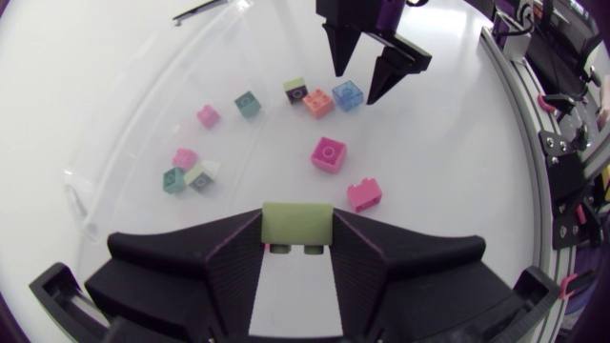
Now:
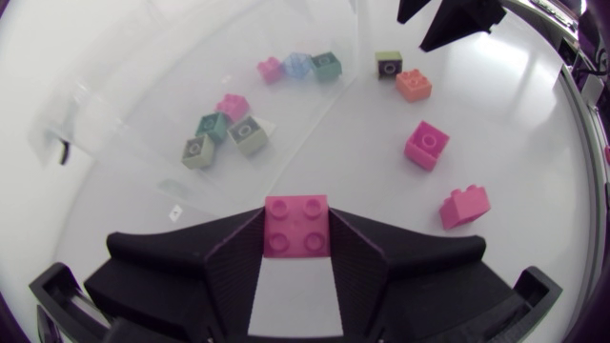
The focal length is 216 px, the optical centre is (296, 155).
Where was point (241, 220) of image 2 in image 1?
on the gripper
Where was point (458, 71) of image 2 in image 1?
[362, 75]
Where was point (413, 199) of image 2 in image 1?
[325, 197]
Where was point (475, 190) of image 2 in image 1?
[367, 182]
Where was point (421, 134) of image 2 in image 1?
[322, 148]
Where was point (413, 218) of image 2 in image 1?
hidden
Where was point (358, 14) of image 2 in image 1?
[275, 38]
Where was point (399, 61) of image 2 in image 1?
[304, 86]
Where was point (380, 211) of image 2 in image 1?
hidden
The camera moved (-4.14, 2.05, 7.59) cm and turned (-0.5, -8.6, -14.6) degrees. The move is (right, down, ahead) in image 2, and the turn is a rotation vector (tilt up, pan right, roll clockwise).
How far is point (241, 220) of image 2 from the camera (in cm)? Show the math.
Match in image 1: it moves with the camera, so can't triangulate
Depth by eye ≈ 7.7 cm
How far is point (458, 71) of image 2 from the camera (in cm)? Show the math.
Match in image 1: (362, 75)
Lens distortion: too large to triangulate
Depth by eye ≈ 21.6 cm
